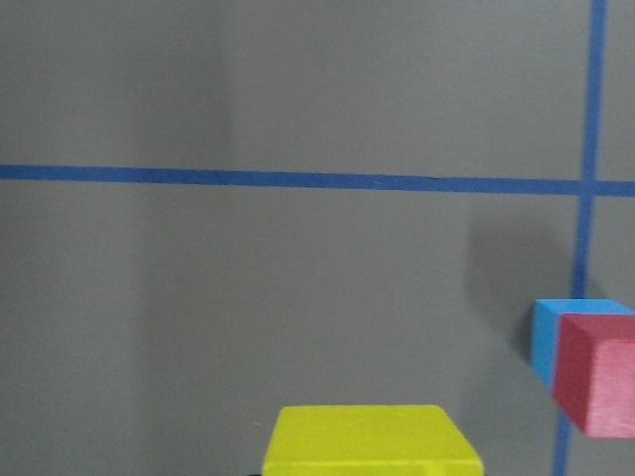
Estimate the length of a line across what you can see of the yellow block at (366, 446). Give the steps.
Physical size ≈ 5.2 cm
Edges: (270, 446), (471, 446)
Apparent size = 471 - 270 = 201 px
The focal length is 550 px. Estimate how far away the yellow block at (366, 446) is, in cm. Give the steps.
Distance = focal length × physical size / apparent size = 550 × 5.2 / 201 = 14.2 cm
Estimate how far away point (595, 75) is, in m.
0.32
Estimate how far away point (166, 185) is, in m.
0.33
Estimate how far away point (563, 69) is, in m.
0.32
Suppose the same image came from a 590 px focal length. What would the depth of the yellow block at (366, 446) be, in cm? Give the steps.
Distance = focal length × physical size / apparent size = 590 × 5.2 / 201 = 15.3 cm
